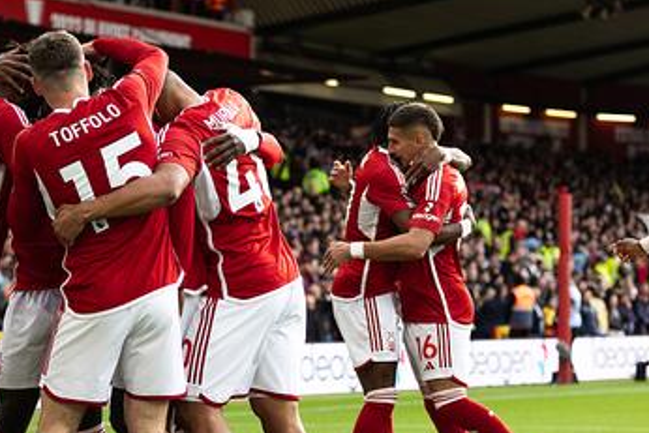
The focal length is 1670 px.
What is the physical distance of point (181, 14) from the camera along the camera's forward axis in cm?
3594

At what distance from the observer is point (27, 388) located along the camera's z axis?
7.25 meters

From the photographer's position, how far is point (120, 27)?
111 ft

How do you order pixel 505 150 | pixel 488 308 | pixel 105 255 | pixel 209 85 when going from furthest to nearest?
pixel 505 150 > pixel 209 85 > pixel 488 308 > pixel 105 255

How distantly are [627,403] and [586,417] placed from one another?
2863mm

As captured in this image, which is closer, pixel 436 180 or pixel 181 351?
pixel 181 351

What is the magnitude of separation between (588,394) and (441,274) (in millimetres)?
14880

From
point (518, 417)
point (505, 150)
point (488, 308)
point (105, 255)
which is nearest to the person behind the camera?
point (105, 255)

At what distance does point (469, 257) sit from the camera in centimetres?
3386

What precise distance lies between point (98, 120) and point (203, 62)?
28.5m

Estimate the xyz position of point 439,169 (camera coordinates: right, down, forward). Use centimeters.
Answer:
(62, -25, 904)

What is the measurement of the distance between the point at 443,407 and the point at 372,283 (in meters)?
0.82

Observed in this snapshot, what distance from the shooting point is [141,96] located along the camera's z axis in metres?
6.72

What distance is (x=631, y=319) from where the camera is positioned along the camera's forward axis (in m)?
34.3

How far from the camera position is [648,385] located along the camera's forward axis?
26.8 metres

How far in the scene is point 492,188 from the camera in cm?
4251

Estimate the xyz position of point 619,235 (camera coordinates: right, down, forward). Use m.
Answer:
(7.93, 0.51, 45.37)

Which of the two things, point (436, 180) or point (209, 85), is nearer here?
point (436, 180)

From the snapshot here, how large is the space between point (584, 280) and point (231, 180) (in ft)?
92.9

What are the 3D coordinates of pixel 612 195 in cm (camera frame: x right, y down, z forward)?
(851, -61, 4995)

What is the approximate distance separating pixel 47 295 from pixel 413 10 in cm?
3562

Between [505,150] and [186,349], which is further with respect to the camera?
[505,150]

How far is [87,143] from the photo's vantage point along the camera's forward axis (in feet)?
21.4
